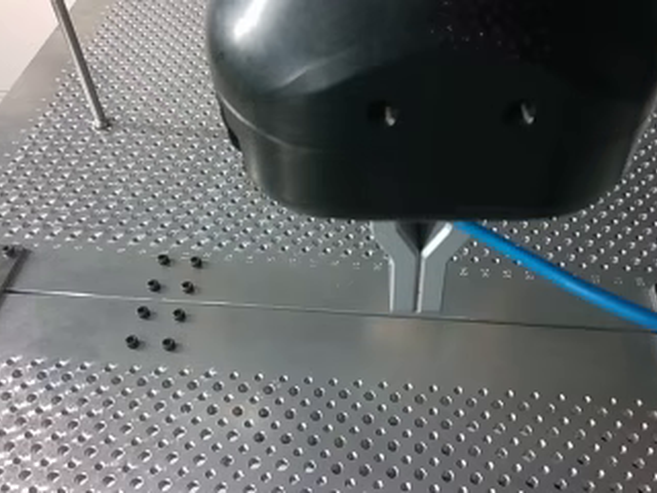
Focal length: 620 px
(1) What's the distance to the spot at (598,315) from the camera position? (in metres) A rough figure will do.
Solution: Around 0.53 metres.
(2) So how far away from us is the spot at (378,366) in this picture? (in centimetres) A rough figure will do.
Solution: Looks like 50 centimetres.
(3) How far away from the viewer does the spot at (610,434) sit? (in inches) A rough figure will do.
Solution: 18 inches, roughly.
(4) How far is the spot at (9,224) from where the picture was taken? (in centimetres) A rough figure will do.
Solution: I'd say 62 centimetres.
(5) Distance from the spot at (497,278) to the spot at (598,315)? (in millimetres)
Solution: That's roughly 92 millimetres.
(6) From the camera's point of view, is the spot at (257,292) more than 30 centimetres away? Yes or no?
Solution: yes
